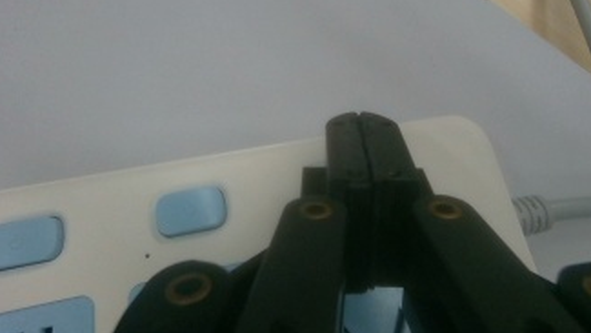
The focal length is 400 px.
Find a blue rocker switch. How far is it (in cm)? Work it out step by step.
Pixel: (191, 210)
Edges: (157, 219), (224, 203)
Size in the image = √((224 − 157)² + (219 − 203)²) = 69 px
True size ≈ 1.8 cm
Distance from the camera = focal length × true size / size in the image = 400 × 1.8 / 69 = 10.4 cm
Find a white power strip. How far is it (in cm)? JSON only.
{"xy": [115, 252], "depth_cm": 10.2}
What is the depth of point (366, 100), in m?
0.16
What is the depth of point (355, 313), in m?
0.09
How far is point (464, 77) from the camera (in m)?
0.17
